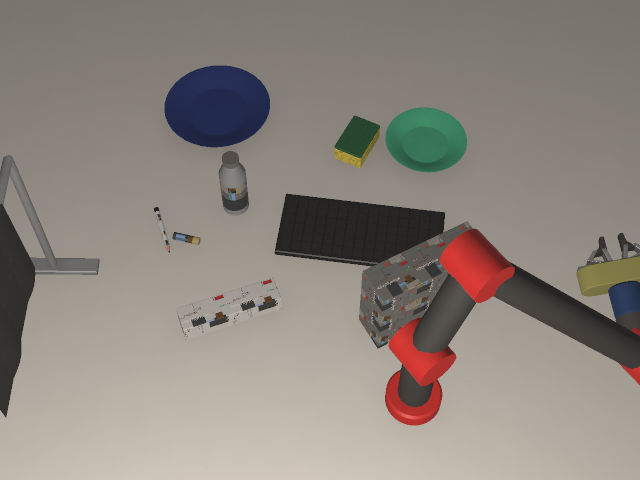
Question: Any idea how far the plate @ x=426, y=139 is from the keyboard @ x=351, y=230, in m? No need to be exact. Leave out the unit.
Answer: 0.3

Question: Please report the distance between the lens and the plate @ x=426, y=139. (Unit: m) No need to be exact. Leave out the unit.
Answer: 2.0

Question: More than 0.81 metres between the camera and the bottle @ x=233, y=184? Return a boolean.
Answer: true

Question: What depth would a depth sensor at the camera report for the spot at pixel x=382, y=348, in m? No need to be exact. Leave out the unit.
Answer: 1.8

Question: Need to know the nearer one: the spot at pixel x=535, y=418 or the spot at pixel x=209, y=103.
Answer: spot at pixel x=535, y=418

